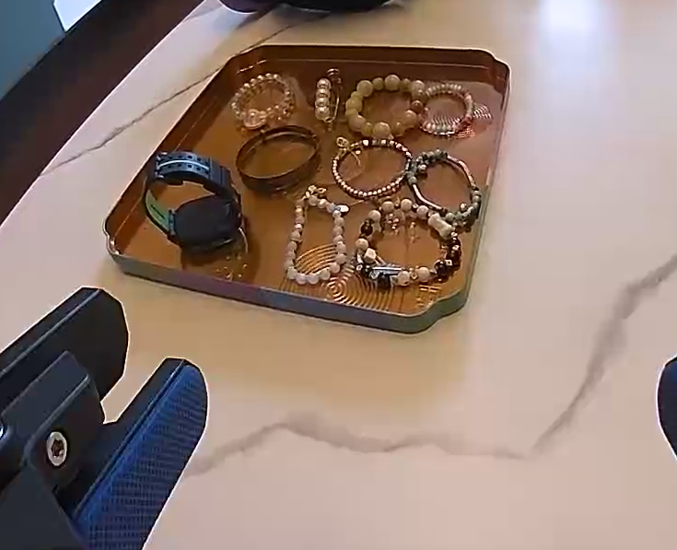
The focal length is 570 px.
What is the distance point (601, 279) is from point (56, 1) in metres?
1.441

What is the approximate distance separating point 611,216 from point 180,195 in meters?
0.299

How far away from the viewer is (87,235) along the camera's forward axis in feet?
1.323

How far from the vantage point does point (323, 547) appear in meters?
0.244

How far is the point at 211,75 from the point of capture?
1.660ft

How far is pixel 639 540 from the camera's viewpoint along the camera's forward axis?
8.32 inches

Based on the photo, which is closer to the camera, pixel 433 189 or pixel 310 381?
pixel 310 381

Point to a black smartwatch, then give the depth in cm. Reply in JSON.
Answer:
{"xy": [192, 201], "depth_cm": 37.7}

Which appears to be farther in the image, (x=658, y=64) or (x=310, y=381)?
(x=658, y=64)

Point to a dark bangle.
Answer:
[274,157]

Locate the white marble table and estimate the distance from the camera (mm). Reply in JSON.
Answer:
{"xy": [483, 490], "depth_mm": 245}

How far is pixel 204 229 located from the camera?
36.0 cm

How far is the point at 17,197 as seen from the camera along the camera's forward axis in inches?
45.88

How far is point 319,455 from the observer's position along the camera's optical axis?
273 mm

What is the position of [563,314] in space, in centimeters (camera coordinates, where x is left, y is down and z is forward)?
(-12.1, 2.4, 29.1)

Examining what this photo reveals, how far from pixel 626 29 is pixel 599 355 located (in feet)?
1.139

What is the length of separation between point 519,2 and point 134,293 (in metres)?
0.445

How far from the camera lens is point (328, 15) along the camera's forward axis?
538 millimetres

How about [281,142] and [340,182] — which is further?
[281,142]

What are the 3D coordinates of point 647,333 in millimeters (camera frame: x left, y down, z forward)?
(-163, 36, 271)

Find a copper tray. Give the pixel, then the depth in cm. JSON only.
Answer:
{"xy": [492, 85], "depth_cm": 41.5}
